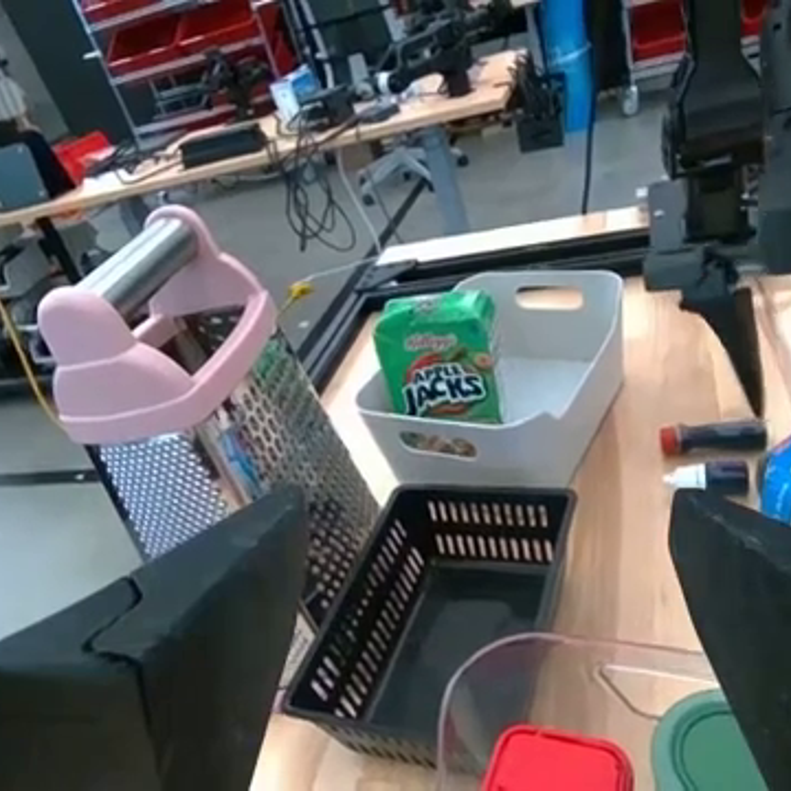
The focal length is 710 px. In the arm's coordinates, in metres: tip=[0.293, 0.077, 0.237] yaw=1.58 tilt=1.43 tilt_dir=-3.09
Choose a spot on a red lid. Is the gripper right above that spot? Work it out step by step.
Red lid: pixel (543, 759)
Going straight down, the gripper lands: below the picture
Offset right in the picture ~ -0.011 m
Offset up in the picture ~ 0.067 m
Picture right, in the arm's axes = (cos(yaw), sin(yaw)) = (cos(1.58), sin(1.58)) = (-0.009, 1.000)
Picture up, in the arm's axes = (-sin(yaw), cos(yaw)) = (-1.000, -0.009)
Move = offset right * picture right + offset up * picture up = -0.011 * (-0.009, 1.000) + 0.067 * (-1.000, -0.009) = (-0.067, -0.012) m
New position = tip + move = (0.293, 0.077) + (-0.067, -0.012) = (0.226, 0.065) m
Length of the move = sqrt((-0.067)**2 + (-0.012)**2) = 0.068 m
Lined up (within 0.02 m)? 0.068 >= 0.02, so no
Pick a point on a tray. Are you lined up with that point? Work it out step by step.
Tray: pixel (455, 578)
Going straight down, the gripper lands: below the picture
Offset right in the picture ~ -0.055 m
Offset up in the picture ~ 0.242 m
Picture right, in the arm's axes = (cos(yaw), sin(yaw)) = (cos(1.58), sin(1.58)) = (-0.009, 1.000)
Picture up, in the arm's axes = (-sin(yaw), cos(yaw)) = (-1.000, -0.009)
Move = offset right * picture right + offset up * picture up = -0.055 * (-0.009, 1.000) + 0.242 * (-1.000, -0.009) = (-0.242, -0.057) m
New position = tip + move = (0.293, 0.077) + (-0.242, -0.057) = (0.051, 0.020) m
Length of the move = sqrt((-0.242)**2 + (-0.057)**2) = 0.249 m
Lined up (within 0.02 m)? 0.249 >= 0.02, so no
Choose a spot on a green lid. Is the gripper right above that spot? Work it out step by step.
Green lid: pixel (719, 754)
Going straight down, the gripper lands: below the picture
Offset right in the picture ~ 0.041 m
Offset up in the picture ~ 0.045 m
Picture right, in the arm's axes = (cos(yaw), sin(yaw)) = (cos(1.58), sin(1.58)) = (-0.009, 1.000)
Picture up, in the arm's axes = (-sin(yaw), cos(yaw)) = (-1.000, -0.009)
Move = offset right * picture right + offset up * picture up = 0.041 * (-0.009, 1.000) + 0.045 * (-1.000, -0.009) = (-0.045, 0.041) m
New position = tip + move = (0.293, 0.077) + (-0.045, 0.041) = (0.248, 0.118) m
Length of the move = sqrt((-0.045)**2 + 0.041**2) = 0.061 m
Lined up (within 0.02 m)? 0.061 >= 0.02, so no
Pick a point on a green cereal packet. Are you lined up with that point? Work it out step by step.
Green cereal packet: pixel (436, 350)
Going straight down, the gripper lands: below the picture
Offset right in the picture ~ -0.039 m
Offset up in the picture ~ 0.332 m
Picture right, in the arm's axes = (cos(yaw), sin(yaw)) = (cos(1.58), sin(1.58)) = (-0.009, 1.000)
Picture up, in the arm's axes = (-sin(yaw), cos(yaw)) = (-1.000, -0.009)
Move = offset right * picture right + offset up * picture up = -0.039 * (-0.009, 1.000) + 0.332 * (-1.000, -0.009) = (-0.332, -0.042) m
New position = tip + move = (0.293, 0.077) + (-0.332, -0.042) = (-0.039, 0.035) m
Length of the move = sqrt((-0.332)**2 + (-0.042)**2) = 0.335 m
Lined up (within 0.02 m)? 0.335 >= 0.02, so no
